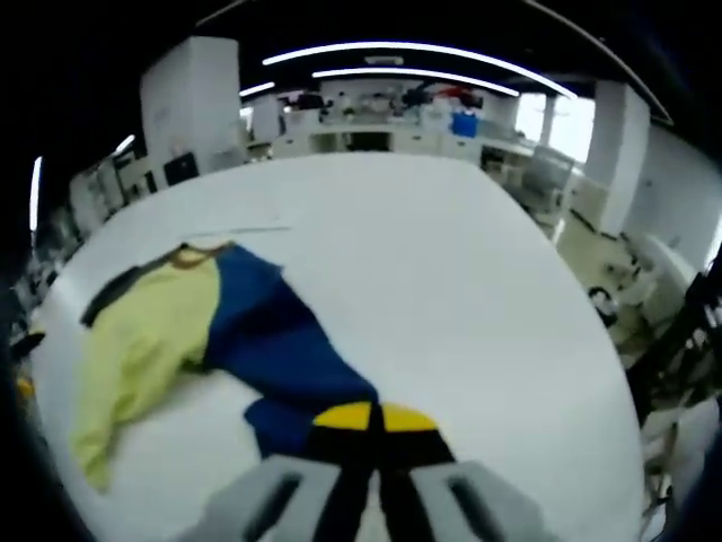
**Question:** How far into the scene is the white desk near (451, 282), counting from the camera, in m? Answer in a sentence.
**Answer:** The estimated depth of the white desk near (451, 282) from the camera is 0.250 m.

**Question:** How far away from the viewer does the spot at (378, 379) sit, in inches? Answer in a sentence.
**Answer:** Looking through the camera, the spot at (378, 379) is about 6.7 in away.

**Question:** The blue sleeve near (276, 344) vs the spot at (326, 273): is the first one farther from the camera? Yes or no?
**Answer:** no

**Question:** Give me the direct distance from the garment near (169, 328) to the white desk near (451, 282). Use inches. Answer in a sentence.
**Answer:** Measured in 3D, the distance from the garment near (169, 328) to the white desk near (451, 282) is 12.8 in.

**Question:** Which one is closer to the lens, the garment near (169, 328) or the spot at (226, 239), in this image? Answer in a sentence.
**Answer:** Of the spot at (226, 239) and the garment near (169, 328), the one nearer the lens is the garment near (169, 328).

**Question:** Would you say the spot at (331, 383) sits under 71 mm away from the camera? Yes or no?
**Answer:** no

